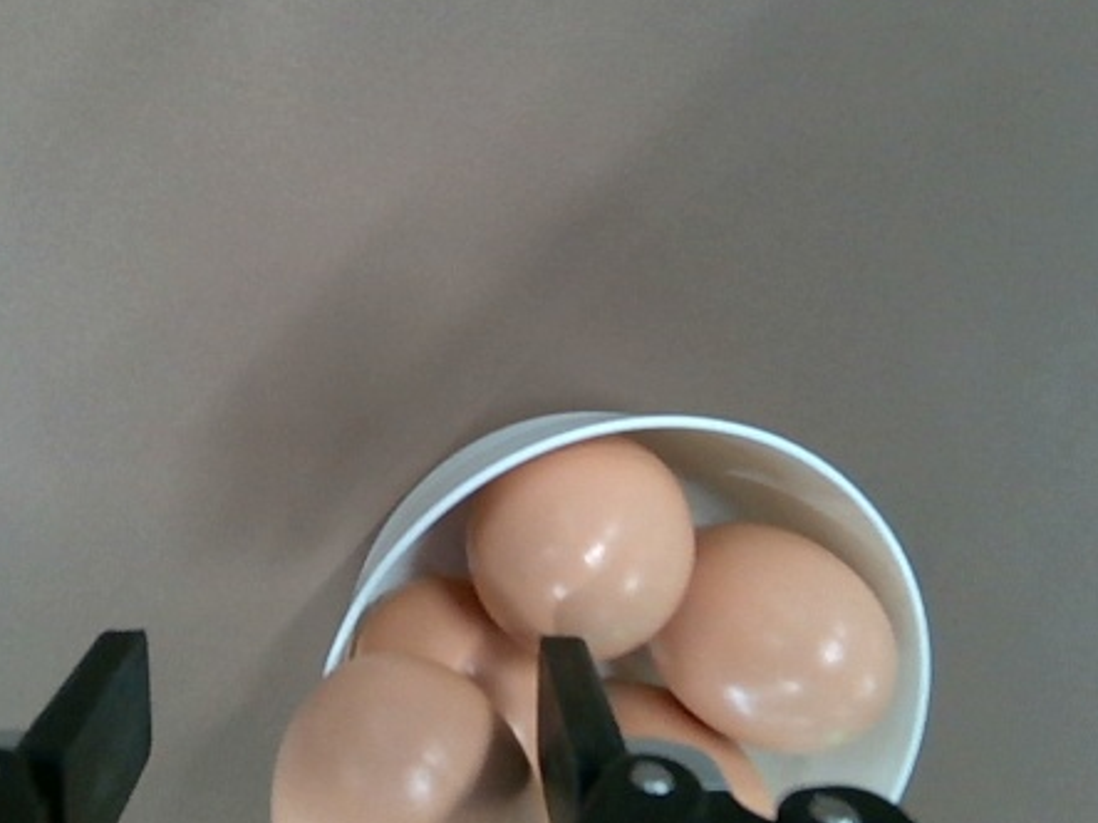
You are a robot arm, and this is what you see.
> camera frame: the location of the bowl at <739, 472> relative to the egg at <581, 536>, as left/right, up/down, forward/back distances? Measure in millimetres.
right: 37 millimeters; up: 7 millimeters; forward: 28 millimeters
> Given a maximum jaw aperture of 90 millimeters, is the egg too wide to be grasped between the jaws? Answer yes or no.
no
